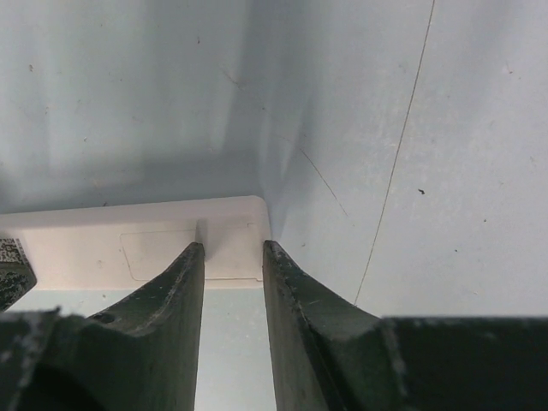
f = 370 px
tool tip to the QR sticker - 0.108m
